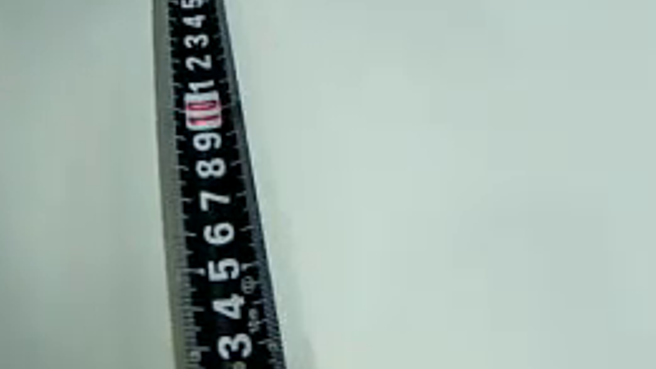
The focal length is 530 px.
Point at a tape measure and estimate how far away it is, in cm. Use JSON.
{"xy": [232, 355], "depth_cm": 11.7}
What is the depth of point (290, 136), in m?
0.17
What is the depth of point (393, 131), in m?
0.17
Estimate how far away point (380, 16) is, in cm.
19.8
